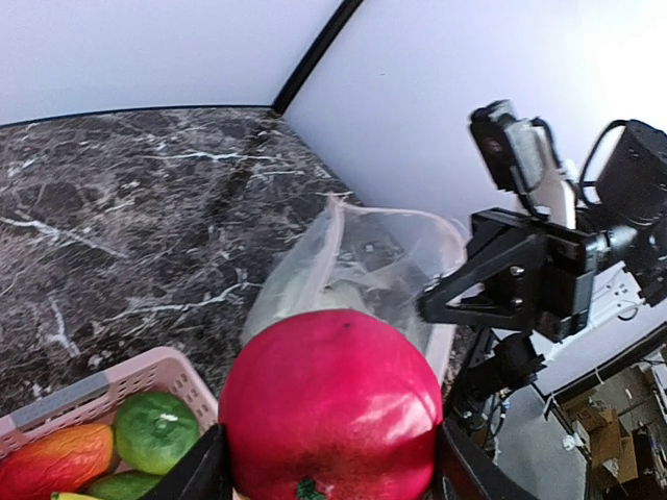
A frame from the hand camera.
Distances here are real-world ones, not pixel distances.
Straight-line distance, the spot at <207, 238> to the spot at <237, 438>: 40.8cm.
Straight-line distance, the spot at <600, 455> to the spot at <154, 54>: 369.6cm.
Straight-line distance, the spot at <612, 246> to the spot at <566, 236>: 7.0cm.
